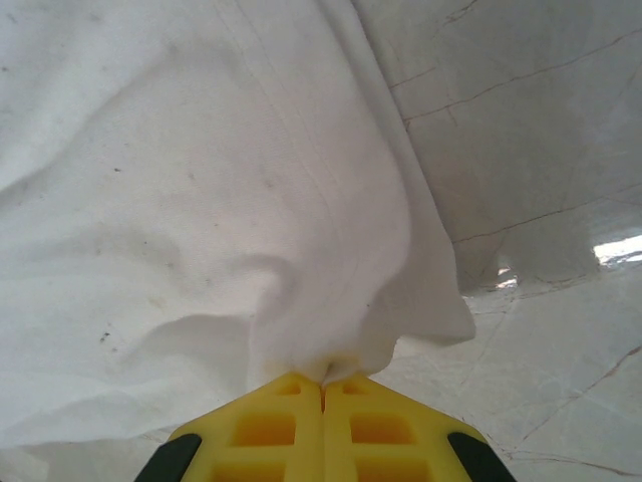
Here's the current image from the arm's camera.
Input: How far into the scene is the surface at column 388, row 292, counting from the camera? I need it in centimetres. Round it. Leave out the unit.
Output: 11
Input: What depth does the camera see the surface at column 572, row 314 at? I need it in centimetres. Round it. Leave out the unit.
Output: 10
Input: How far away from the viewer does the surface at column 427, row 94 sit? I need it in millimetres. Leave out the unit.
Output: 87
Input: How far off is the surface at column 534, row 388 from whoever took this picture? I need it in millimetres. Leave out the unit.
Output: 108
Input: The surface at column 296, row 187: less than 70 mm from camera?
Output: No.
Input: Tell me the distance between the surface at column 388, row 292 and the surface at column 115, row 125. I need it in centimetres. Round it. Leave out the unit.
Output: 10
